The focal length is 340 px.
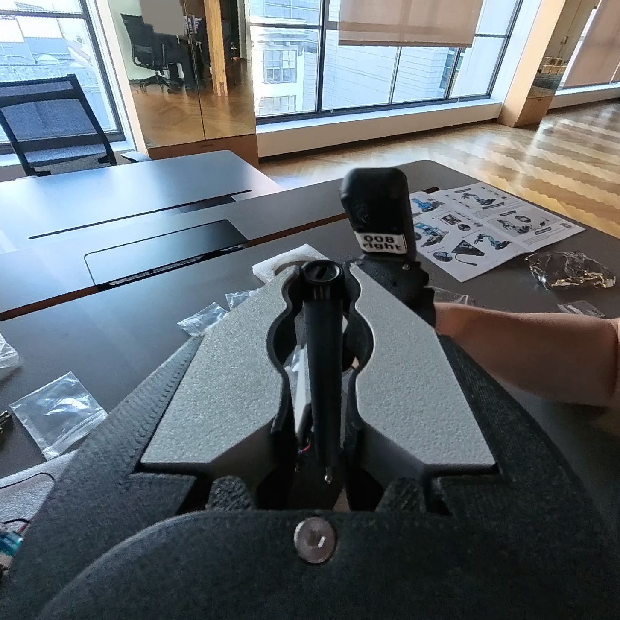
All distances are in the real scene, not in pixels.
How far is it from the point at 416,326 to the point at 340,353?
0.065 m

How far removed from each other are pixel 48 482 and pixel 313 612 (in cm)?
38.3

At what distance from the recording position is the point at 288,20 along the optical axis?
129.55 inches

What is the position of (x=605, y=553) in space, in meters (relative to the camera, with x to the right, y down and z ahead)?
(0.045, 0.037, 0.051)

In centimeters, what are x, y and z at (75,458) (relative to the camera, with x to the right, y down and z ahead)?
(-4.4, 2.8, 6.8)

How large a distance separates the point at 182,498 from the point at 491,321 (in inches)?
14.10

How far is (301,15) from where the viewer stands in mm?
3314

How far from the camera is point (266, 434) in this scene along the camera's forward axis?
0.233 feet

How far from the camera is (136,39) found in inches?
89.87

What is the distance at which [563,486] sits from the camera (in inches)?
2.33

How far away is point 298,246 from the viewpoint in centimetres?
63.7

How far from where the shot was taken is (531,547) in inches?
2.05

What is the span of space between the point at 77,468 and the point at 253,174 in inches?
76.46

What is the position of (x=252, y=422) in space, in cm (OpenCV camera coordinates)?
(-1.2, 2.3, 7.3)

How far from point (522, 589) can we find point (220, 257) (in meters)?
0.600

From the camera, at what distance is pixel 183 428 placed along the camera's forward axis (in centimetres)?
7.3

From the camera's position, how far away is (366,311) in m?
0.103
